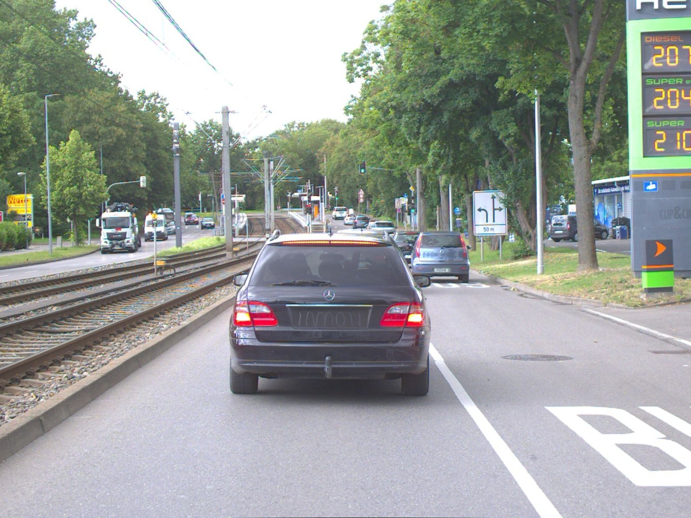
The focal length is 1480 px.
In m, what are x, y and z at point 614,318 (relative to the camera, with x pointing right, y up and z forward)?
(4.56, -1.00, 25.10)

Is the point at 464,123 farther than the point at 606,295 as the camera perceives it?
Yes

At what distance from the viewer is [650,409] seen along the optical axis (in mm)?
12584

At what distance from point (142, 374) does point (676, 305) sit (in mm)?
14621

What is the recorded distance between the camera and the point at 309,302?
12.2m

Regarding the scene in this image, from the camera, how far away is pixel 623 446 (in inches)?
409

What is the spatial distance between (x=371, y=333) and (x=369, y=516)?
4407 mm

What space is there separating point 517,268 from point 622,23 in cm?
1209

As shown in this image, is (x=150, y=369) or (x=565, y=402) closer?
(x=565, y=402)

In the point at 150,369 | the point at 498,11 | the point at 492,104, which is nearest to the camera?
the point at 150,369

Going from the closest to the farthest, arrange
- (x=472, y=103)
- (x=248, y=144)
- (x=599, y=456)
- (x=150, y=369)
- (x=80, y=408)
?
(x=599, y=456), (x=80, y=408), (x=150, y=369), (x=472, y=103), (x=248, y=144)

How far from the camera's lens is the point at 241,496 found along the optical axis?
8.32 m

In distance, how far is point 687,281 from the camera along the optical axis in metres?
28.1

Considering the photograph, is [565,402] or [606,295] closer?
[565,402]

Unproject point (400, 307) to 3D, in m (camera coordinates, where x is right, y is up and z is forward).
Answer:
(0.45, -0.40, 12.07)

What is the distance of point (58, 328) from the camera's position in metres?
21.7

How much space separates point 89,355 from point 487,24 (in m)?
20.8

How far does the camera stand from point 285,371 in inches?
477

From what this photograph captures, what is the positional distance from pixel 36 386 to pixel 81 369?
1.63 metres

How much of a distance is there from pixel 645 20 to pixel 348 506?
2457 centimetres

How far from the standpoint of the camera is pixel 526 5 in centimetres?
3498

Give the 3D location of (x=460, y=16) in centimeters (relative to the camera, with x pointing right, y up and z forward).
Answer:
(276, 578, 3543)

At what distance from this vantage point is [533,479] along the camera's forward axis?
899 cm
